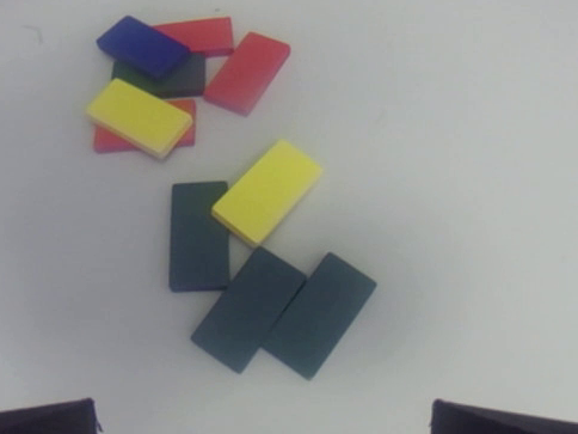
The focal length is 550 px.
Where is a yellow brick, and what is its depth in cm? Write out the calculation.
Location: (283, 173)
Opposite edges: (246, 173), (288, 211)
Size in pixels = sqrt((288 - 246)**2 + (211 - 173)**2) = 57 px
True size ~ 2.2 cm
Distance from the camera = focal length * true size / size in pixels = 550 * 2.2 / 57 = 21.2 cm
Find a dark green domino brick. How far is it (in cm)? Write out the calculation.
Location: (325, 305)
Opposite edges: (285, 362), (352, 268)
Size in pixels = sqrt((352 - 285)**2 + (362 - 268)**2) = 115 px
True size ~ 4.1 cm
Distance from the camera = focal length * true size / size in pixels = 550 * 4.1 / 115 = 19.6 cm
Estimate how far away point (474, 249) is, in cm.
20.2
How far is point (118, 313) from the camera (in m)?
0.194
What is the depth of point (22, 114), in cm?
22.6
